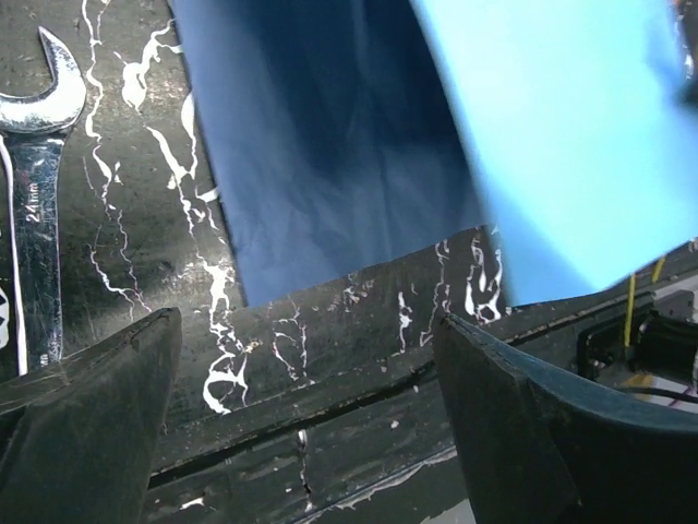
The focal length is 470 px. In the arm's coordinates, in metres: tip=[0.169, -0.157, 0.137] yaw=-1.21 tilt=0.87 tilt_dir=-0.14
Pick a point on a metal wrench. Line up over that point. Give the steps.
Metal wrench: at (26, 122)
Going straight down, the gripper lands at: (196, 271)
Error right in the picture ≈ -0.075 m
Error up in the picture ≈ 0.071 m
Picture right, in the arm's axes = (cos(yaw), sin(yaw)) = (cos(-1.21), sin(-1.21)) = (0.353, -0.936)
Picture up, in the arm's axes = (-sin(yaw), cos(yaw)) = (0.936, 0.353)
Move = error right · picture right + error up · picture up = -0.075 · (0.353, -0.936) + 0.071 · (0.936, 0.353) = (0.040, 0.095) m
Target = tip + move = (0.169, -0.157) + (0.040, 0.095) = (0.209, -0.062) m
Length of the move = √(0.040² + 0.095²) = 0.103 m
Lined up before the move (within 0.02 m)? 0.103 ≥ 0.02, so no
